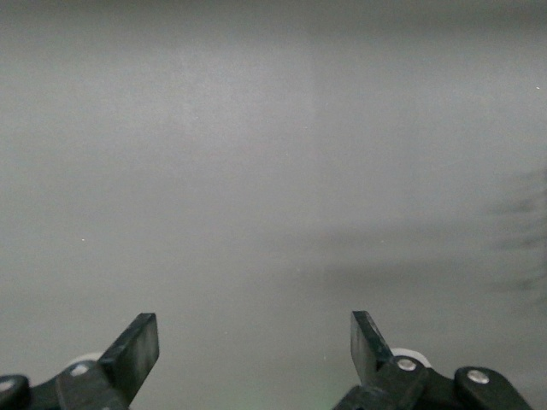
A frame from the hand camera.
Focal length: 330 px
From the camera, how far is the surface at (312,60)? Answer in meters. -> The surface at (312,60) sits about 0.54 meters away.
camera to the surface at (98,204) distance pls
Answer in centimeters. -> Close to 59 centimeters.
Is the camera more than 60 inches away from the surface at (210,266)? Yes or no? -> no
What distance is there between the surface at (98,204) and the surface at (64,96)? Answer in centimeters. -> ~19 centimeters
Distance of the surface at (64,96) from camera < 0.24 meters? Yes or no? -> no
